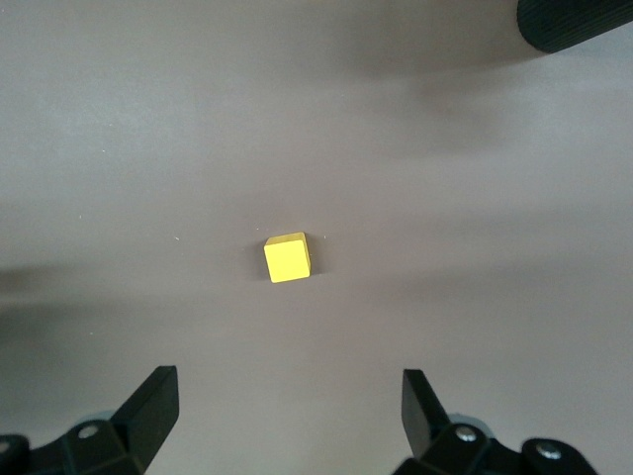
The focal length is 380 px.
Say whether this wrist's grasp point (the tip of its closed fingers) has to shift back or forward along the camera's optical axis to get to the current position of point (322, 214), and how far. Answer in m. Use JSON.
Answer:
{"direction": "forward", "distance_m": 0.349}

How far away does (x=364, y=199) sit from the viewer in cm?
50.9

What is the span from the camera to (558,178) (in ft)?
1.658

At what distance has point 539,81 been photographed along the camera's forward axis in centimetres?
47.9

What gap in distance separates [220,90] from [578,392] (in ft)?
2.217

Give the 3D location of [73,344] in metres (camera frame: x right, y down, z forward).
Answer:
(-0.359, 0.155, 0.554)

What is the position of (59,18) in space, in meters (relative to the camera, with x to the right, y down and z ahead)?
(-0.311, -0.265, 0.456)

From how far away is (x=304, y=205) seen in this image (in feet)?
1.672

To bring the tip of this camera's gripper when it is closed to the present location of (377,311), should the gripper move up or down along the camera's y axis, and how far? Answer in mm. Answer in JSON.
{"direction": "down", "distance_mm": 43}

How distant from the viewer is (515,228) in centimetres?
52.0

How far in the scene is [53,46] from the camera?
1.516 ft

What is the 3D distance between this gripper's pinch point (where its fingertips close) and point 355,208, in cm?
36.7

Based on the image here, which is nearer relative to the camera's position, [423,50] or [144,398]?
[144,398]

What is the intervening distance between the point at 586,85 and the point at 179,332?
0.638m

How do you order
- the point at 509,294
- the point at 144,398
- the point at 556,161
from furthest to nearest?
the point at 509,294 > the point at 556,161 > the point at 144,398

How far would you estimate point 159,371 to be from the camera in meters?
0.147

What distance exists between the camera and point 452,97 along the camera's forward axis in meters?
0.481

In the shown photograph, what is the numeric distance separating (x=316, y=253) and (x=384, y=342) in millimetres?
167

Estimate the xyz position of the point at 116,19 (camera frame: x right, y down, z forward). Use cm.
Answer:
(-24.4, -26.5, 45.6)

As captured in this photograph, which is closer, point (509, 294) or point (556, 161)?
point (556, 161)

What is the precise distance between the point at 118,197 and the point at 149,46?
19.5 cm

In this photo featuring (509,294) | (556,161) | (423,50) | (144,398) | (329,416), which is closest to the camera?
(144,398)

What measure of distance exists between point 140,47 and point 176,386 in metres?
0.451

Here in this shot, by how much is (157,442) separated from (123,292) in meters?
0.461

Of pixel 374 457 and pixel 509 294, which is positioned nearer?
pixel 509 294

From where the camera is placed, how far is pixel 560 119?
19.25 inches

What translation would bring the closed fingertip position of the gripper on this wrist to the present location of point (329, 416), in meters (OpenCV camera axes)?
(0.028, 0.212, 0.422)
